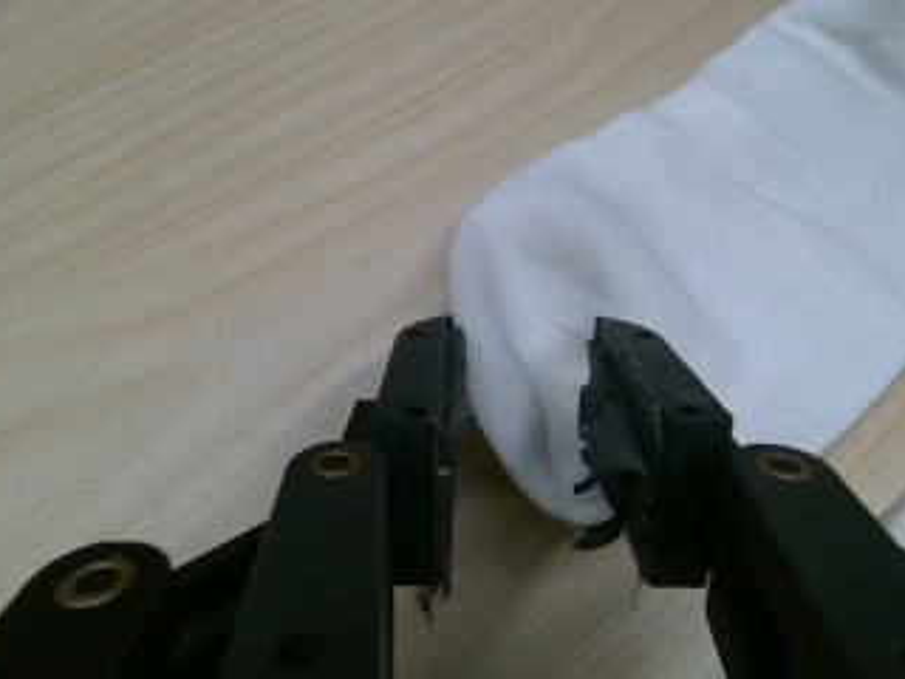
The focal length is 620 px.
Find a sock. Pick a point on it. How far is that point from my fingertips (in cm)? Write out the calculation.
Where the fingertips would meet: pixel (524, 380), depth ≈ 11.4 cm
Sock: pixel (781, 219), depth ≈ 12.7 cm
Forward = object depth − fingertip depth = 12.7 − 11.4 = 1.3 cm
Right of the fingertips ≈ 5.5 cm
Down from the fingertips ≈ -3.3 cm
Total distance = √(forward² + right² + down²) = √(1.3² + 5.5² + (-3.3)²) = 6.5 cm
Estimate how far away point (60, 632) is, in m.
0.052
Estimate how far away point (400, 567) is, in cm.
7.1
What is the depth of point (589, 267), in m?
0.108
